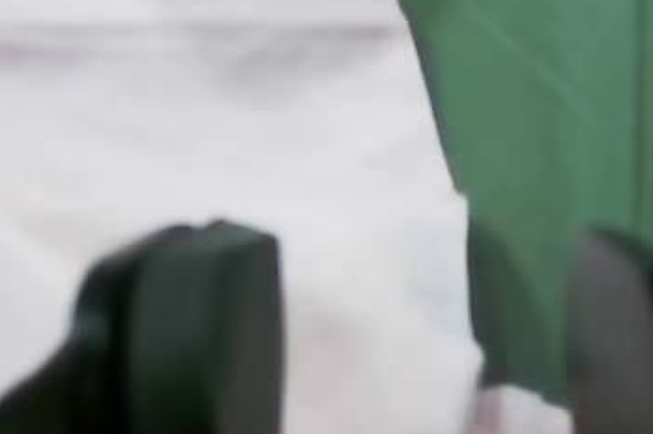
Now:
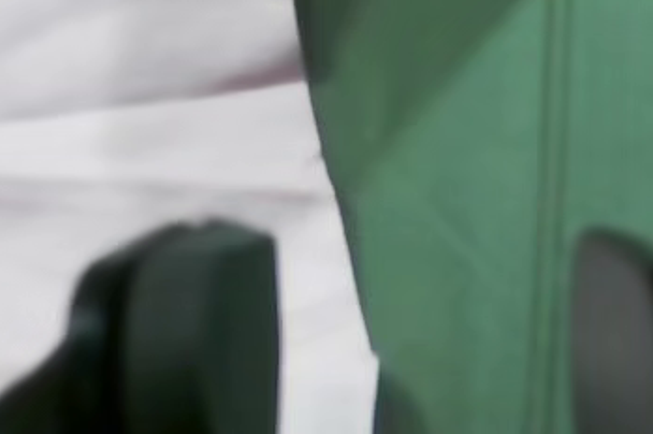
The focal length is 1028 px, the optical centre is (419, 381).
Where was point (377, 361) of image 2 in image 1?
[464, 200]
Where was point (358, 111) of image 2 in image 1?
out of view
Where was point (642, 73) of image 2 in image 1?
out of view
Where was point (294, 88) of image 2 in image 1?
out of view
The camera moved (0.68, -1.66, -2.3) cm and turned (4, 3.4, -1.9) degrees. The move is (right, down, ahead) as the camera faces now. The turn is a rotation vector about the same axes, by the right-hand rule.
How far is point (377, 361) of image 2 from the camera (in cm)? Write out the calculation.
In image 1: (464, 200)
Lens distortion: small
Without the rotation = (464, 200) rotated by (-4, -3.4, 1.9) degrees = (408, 274)
Disparity in y = 274 - 361 = -87 px
Pixels from centre = 274 - 381 = -107 px
Depth = (focal length * move down - pixels from centre * move ahead) / disparity = (1028 * (-1.66) - (-107) * (-2.3)) / (-87) = (-1706.48 - 246.1) / (-87) = -1952.58 / (-87) = 22.4 cm
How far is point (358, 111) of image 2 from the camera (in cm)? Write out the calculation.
In image 1: out of view, so can't triangulate
Estimated depth: about 26.6 cm
